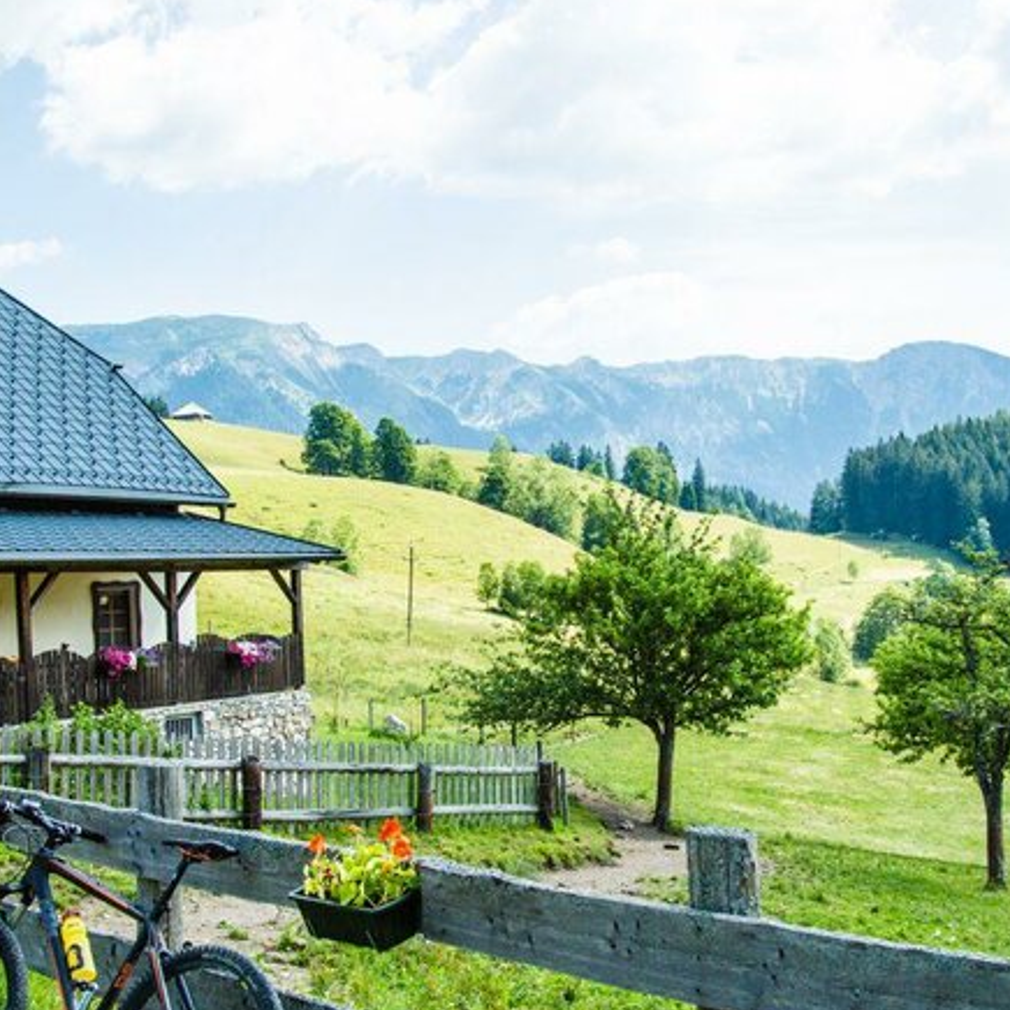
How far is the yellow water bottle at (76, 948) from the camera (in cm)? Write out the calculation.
Endpoints: (68, 910), (86, 986)
True size ≈ 33.9 cm
Size in pixels = √((86 - 68)² + (986 - 910)²) = 78 px
Focal length ≈ 1310 px
Depth = focal length × true size / size in pixels = 1310 × 33.9 / 78 = 569.3 cm
